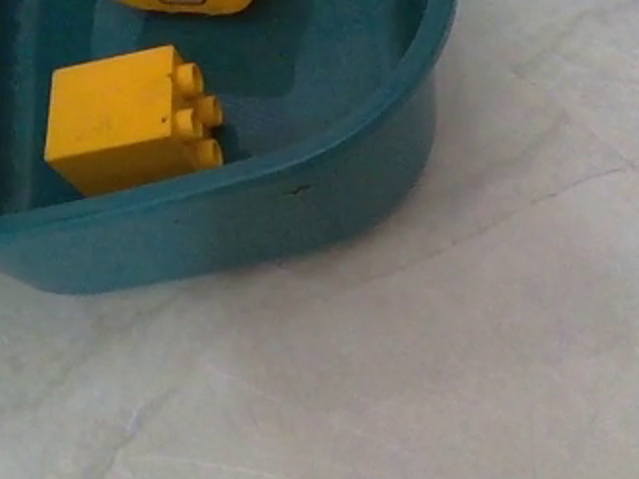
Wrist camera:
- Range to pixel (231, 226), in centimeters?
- Roughly 18.8cm
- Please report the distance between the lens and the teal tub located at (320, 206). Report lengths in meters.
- Roughly 0.187m
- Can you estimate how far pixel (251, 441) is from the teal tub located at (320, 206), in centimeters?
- Roughly 6.7cm
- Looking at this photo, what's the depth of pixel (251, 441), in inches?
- Roughly 8.0in
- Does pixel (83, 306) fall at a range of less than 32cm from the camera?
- Yes
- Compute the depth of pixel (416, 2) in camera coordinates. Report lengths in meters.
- Roughly 0.224m
